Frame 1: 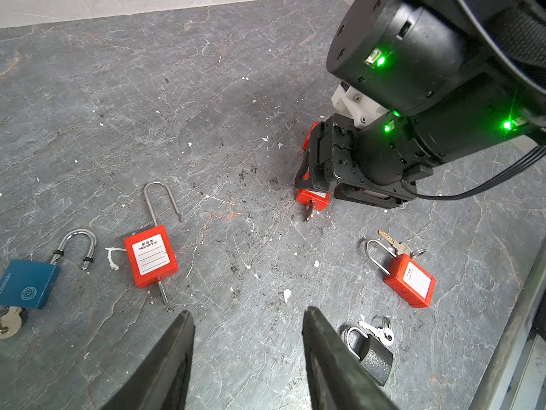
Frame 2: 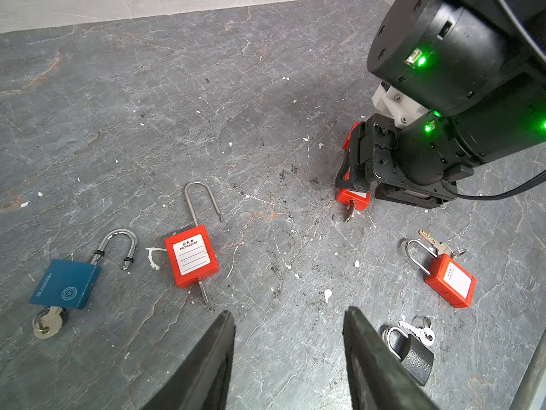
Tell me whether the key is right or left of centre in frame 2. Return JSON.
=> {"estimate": "left"}
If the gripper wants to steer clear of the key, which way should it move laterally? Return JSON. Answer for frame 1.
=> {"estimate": "right"}
